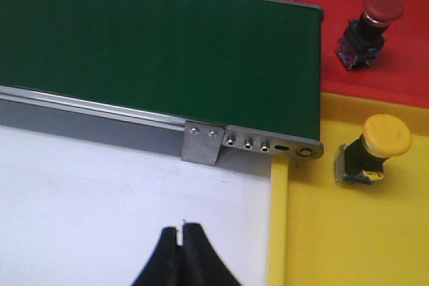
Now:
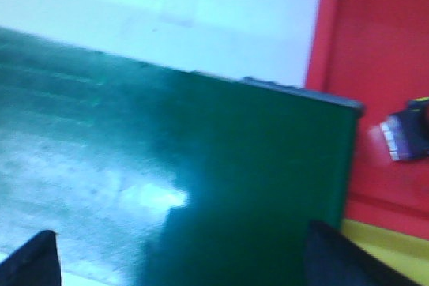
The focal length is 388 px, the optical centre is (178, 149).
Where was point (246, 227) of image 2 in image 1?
[258, 72]
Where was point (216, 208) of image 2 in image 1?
[237, 62]
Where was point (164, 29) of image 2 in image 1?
hidden
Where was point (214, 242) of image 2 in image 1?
[238, 81]
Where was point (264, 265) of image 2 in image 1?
[274, 92]
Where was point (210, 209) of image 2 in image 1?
[233, 63]
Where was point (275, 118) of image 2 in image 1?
[267, 14]
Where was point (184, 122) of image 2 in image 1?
[208, 16]
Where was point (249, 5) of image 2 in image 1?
out of view
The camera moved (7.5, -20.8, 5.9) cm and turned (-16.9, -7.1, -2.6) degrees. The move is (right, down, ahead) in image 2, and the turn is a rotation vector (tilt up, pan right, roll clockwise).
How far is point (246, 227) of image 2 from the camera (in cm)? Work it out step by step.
Match in image 1: (258, 72)
Lens distortion: small
With the camera's turn undone = (258, 72) rotated by (16.9, 7.1, 2.6) degrees = (329, -58)
Disparity in y = -58 - 227 = -285 px
Pixels from centre = -58 - 149 = -207 px
Depth = (focal length × move down - pixels from centre × move ahead) / disparity = (388 × (-20.8) - (-207) × 5.9) / (-285) = (-8070.4 - (-1221.3)) / (-285) = -6849.1 / (-285) = 24.0 cm
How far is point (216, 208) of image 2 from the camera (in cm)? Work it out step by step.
Match in image 1: (237, 62)
Lens distortion: small
With the camera's turn undone = (237, 62) rotated by (16.9, 7.1, 2.6) degrees = (306, -71)
Disparity in y = -71 - 208 = -279 px
Pixels from centre = -71 - 149 = -220 px
Depth = (focal length × move down - pixels from centre × move ahead) / disparity = (388 × (-20.8) - (-220) × 5.9) / (-279) = (-8070.4 - (-1298)) / (-279) = -6772.4 / (-279) = 24.3 cm
